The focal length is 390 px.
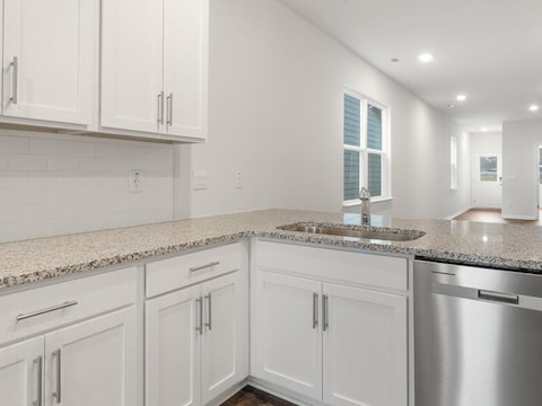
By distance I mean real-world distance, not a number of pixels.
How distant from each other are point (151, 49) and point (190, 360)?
4.70 ft

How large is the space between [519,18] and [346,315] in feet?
11.6

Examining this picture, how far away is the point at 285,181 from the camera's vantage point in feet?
11.3

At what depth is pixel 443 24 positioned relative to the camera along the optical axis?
378 cm

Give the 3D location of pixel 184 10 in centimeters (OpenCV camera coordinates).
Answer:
(-44, -98, 204)

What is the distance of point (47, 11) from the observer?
1498mm

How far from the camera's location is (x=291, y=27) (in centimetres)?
351

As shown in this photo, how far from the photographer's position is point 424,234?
75.4 inches

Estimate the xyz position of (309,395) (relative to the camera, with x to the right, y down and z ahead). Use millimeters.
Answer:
(187, 919, 1878)

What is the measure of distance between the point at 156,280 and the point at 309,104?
2.66 metres

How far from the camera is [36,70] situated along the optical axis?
4.80 feet

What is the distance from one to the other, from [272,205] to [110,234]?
1591 mm

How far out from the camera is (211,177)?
2.67m

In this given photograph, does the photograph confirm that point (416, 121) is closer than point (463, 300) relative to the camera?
No

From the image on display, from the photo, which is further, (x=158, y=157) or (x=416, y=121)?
(x=416, y=121)

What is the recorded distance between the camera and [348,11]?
140 inches

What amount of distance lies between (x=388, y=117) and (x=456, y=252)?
459 centimetres

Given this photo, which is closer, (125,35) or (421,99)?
(125,35)

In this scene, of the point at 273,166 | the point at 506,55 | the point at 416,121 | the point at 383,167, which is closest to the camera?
the point at 273,166

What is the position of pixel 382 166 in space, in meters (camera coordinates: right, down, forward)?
(1.60, -0.53, 5.63)

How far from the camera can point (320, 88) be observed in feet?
12.9

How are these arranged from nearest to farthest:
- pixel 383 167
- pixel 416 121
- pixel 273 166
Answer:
1. pixel 273 166
2. pixel 383 167
3. pixel 416 121

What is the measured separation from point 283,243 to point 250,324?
49 centimetres
